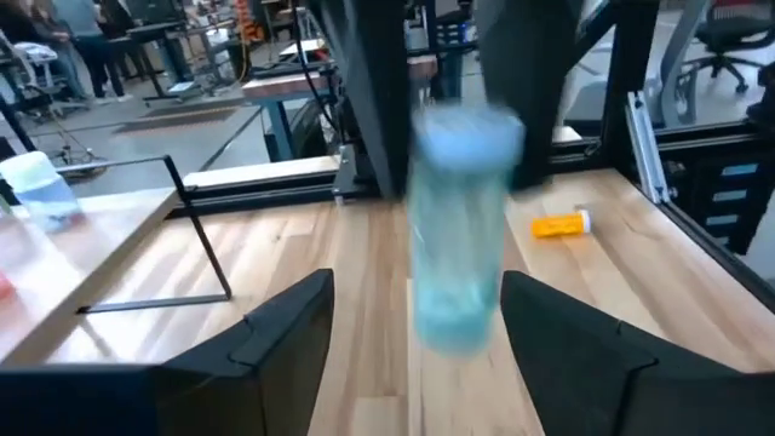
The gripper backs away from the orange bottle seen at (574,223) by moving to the left.
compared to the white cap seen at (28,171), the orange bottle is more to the right in this shot.
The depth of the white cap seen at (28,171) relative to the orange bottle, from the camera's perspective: closer.
